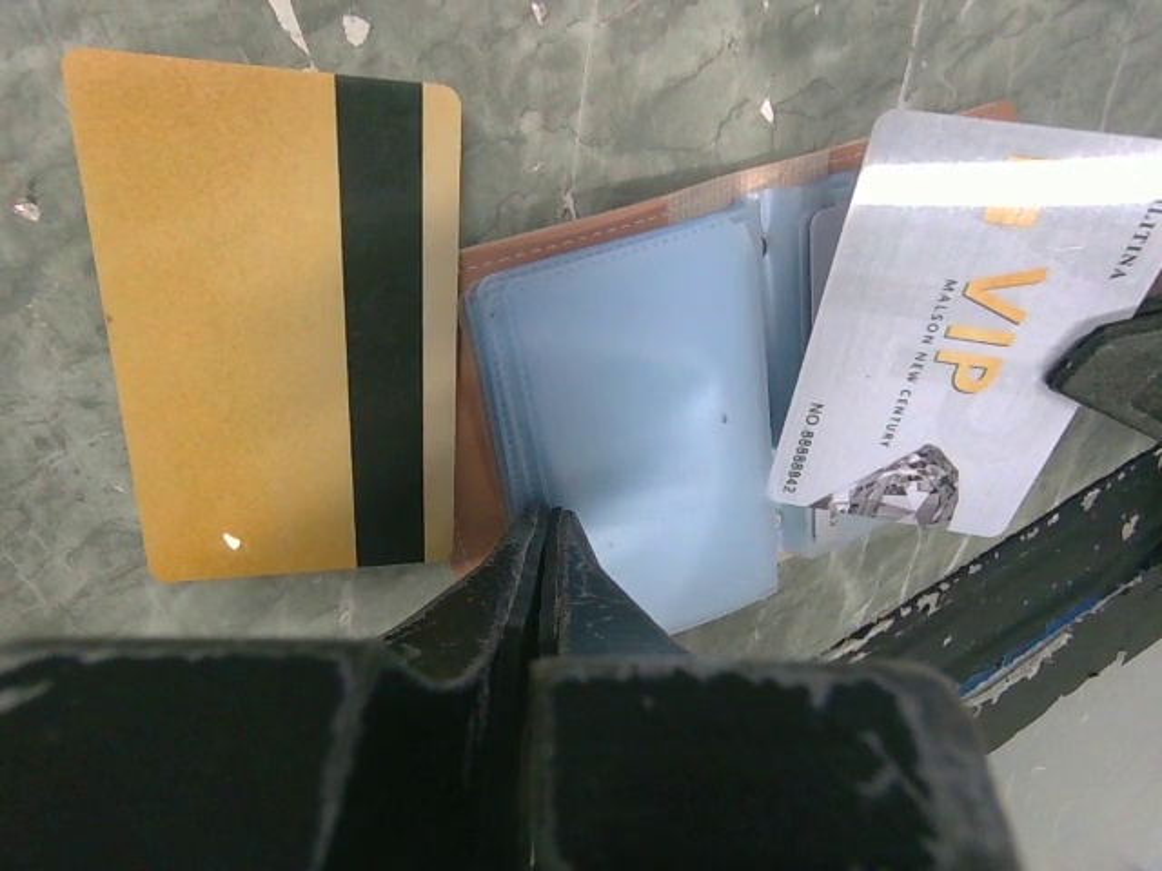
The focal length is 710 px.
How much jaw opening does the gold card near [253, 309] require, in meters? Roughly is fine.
0.05 m

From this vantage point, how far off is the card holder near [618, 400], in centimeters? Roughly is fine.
14 cm

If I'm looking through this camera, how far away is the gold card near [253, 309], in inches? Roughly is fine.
4 in

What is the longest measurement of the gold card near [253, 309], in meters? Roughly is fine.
0.08 m

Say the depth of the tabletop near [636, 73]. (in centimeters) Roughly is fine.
13 cm

